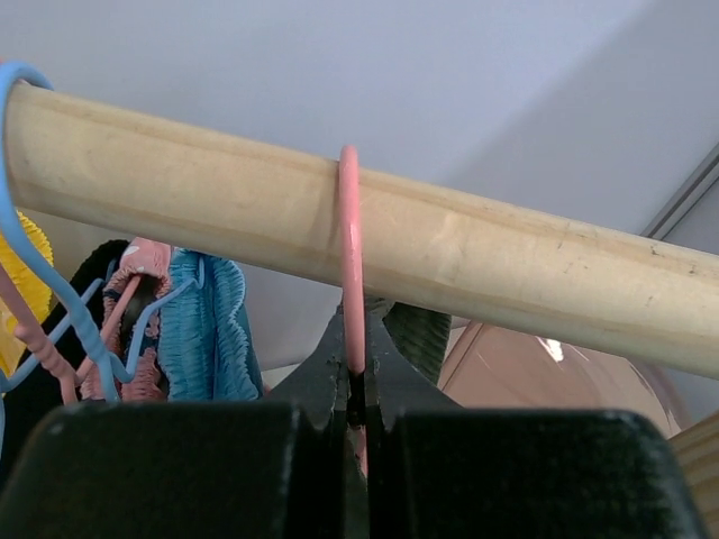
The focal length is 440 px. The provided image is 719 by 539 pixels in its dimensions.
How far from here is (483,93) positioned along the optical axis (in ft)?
1.442

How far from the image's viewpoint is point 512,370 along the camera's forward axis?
73.5 cm

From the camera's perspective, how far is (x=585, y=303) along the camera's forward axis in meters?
0.090

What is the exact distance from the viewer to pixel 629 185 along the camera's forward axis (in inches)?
26.08

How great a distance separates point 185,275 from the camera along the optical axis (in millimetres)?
271

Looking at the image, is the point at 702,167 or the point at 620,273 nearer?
the point at 620,273

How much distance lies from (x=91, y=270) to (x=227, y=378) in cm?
9.9

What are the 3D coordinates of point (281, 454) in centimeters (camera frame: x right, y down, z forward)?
(-0.6, 1.4, 3.3)

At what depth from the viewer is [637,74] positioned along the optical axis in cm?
49.5

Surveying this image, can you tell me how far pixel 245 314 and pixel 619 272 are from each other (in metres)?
0.229

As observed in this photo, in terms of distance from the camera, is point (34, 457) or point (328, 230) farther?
point (328, 230)

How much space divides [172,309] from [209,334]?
2.8 cm

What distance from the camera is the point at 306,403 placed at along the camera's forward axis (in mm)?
76

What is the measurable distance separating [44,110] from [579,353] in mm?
844

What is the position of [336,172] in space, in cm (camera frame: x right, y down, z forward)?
(-0.6, -2.1, 9.2)

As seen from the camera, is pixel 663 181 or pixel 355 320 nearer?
pixel 355 320

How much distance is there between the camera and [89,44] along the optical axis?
11.54 inches
